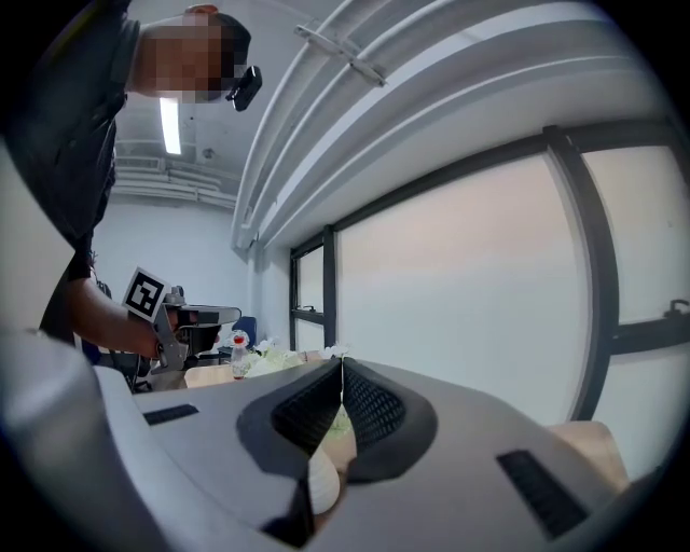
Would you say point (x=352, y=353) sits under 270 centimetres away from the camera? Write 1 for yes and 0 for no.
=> 1
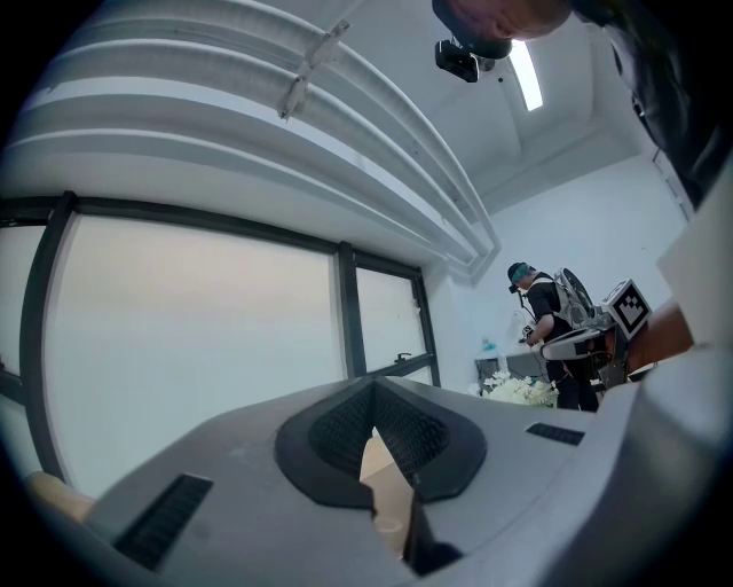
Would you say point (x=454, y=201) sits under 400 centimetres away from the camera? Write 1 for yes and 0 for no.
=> 1
